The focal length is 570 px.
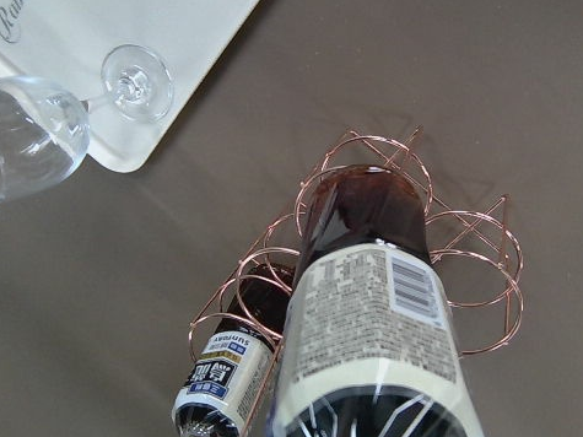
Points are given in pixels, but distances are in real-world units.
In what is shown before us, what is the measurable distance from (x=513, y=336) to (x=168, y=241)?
350mm

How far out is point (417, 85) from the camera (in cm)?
44.2

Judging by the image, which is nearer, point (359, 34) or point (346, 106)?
point (359, 34)

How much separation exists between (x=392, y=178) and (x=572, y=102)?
0.655 ft

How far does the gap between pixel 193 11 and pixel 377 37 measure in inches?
6.05

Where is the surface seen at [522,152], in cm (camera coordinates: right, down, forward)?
(18.3, -5.2, 44.0)

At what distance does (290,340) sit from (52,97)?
0.272 metres

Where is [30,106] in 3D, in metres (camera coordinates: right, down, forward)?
(-0.166, -0.072, 0.372)

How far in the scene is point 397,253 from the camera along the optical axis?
221mm

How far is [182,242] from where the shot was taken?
1.917ft

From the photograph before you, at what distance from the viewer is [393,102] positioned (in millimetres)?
454

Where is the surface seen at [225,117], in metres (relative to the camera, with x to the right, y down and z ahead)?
(-0.058, -0.090, 0.506)

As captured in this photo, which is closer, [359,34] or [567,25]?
[567,25]

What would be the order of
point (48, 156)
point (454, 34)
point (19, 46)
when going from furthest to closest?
point (19, 46) > point (454, 34) > point (48, 156)

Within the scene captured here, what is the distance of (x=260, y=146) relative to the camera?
508 mm

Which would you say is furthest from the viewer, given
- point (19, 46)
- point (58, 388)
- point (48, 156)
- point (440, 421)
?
point (58, 388)

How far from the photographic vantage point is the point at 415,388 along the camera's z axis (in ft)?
0.543

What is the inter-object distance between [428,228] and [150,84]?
0.278m

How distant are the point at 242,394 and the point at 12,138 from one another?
23.5 centimetres

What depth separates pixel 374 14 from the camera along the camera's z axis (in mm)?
428

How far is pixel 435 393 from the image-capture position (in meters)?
0.166

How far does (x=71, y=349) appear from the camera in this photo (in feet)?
2.324
